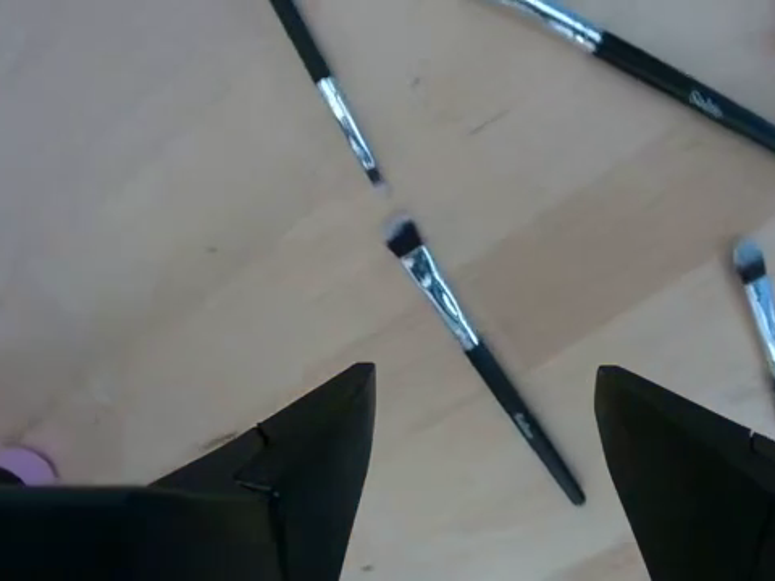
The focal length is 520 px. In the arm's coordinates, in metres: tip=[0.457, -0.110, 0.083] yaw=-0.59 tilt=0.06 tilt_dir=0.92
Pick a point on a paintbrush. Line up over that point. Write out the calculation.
Paintbrush: at (407, 247)
Spot straight below the gripper: (463, 282)
Error right in the image ~ -0.020 m
Error up in the image ~ 0.013 m
Image right, in the arm's axes = (cos(yaw), sin(yaw)) = (cos(-0.59), sin(-0.59)) = (0.831, -0.556)
Image up, in the arm's axes = (-sin(yaw), cos(yaw)) = (0.556, 0.831)
Move = error right * image right + error up * image up = -0.020 * (0.831, -0.556) + 0.013 * (0.556, 0.831) = (-0.009, 0.022) m
Goal = tip + move = (0.457, -0.110) + (-0.009, 0.022) = (0.448, -0.088) m
Distance to move = sqrt((-0.009)**2 + 0.022**2) = 0.024 m
Lined up before moving (within 0.02 m)? 0.024 >= 0.02, so no
